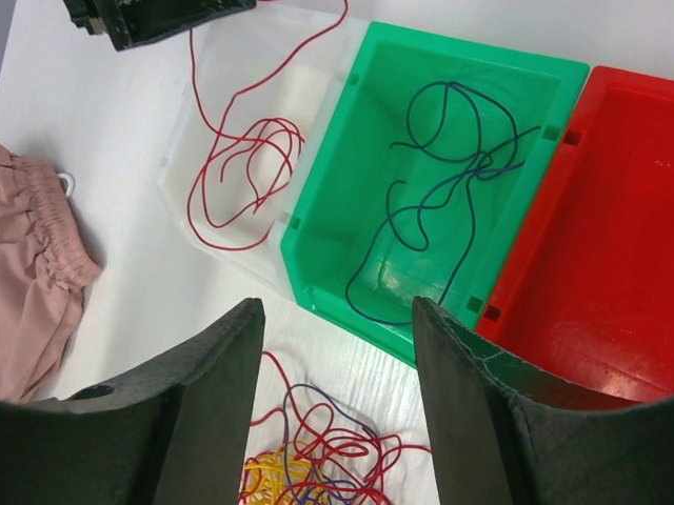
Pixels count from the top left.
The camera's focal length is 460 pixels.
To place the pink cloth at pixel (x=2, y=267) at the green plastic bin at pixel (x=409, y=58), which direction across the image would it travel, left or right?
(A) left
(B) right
B

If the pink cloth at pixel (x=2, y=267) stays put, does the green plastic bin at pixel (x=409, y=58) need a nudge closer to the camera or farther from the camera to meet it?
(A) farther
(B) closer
A

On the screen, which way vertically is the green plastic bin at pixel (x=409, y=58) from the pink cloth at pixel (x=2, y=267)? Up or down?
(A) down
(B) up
B

